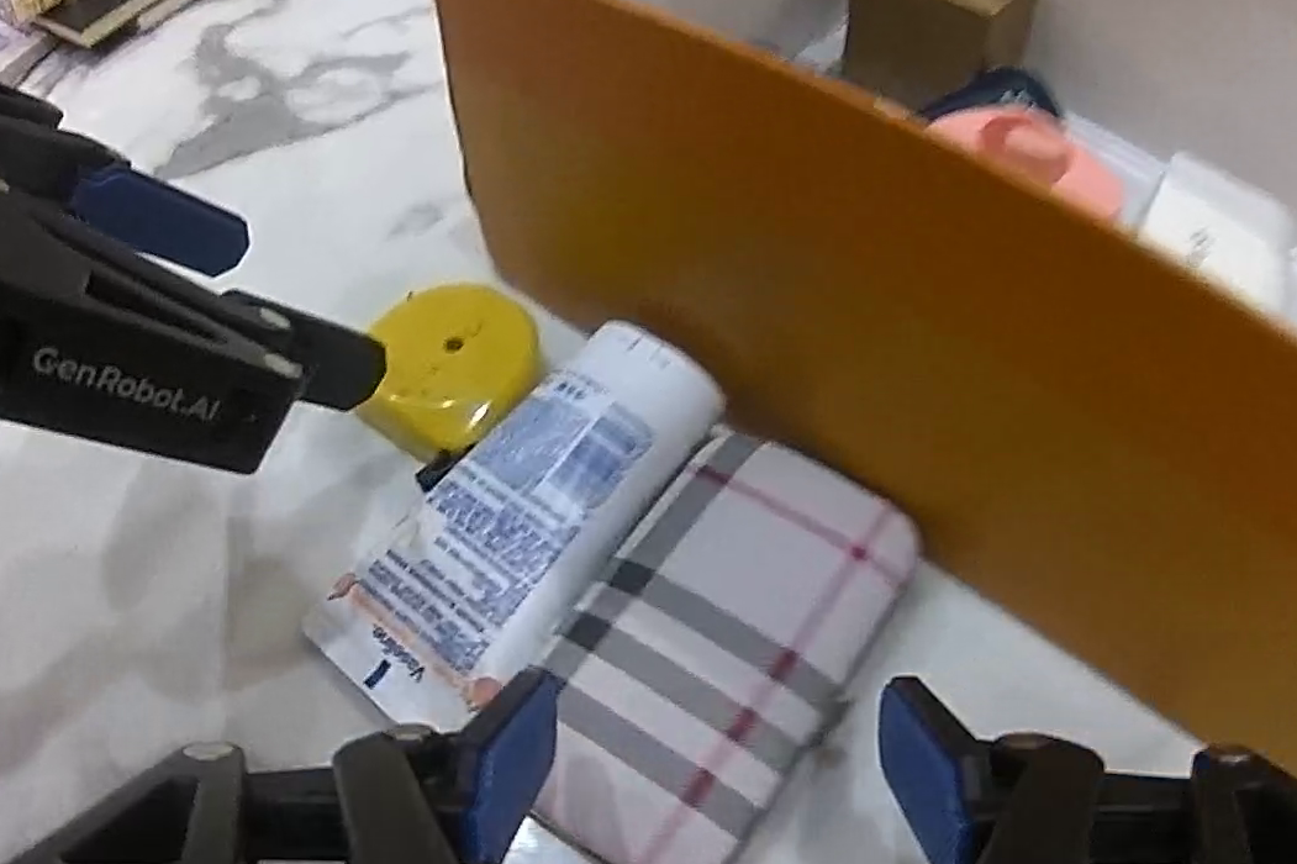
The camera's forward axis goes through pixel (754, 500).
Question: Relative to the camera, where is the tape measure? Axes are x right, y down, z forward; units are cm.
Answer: -6.8, -3.2, 23.8

